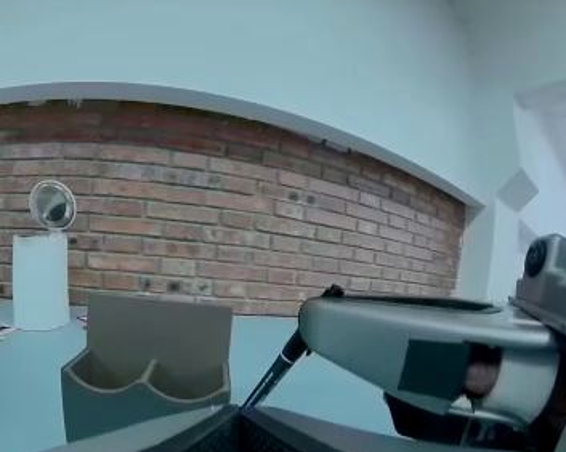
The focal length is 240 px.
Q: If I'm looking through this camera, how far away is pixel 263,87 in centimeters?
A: 71.9 centimetres.
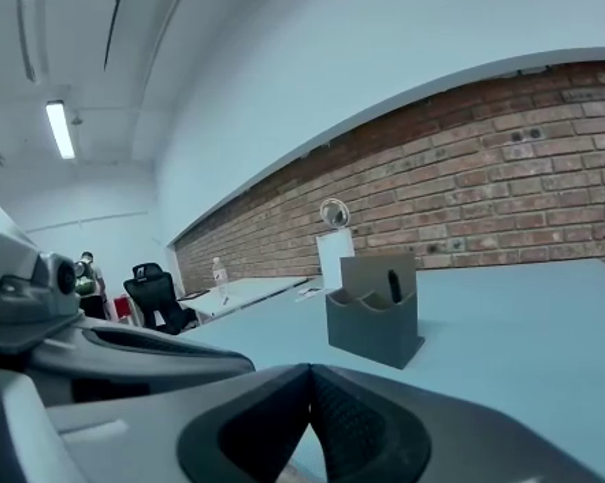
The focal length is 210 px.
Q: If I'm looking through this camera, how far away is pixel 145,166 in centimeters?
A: 311.4 centimetres.
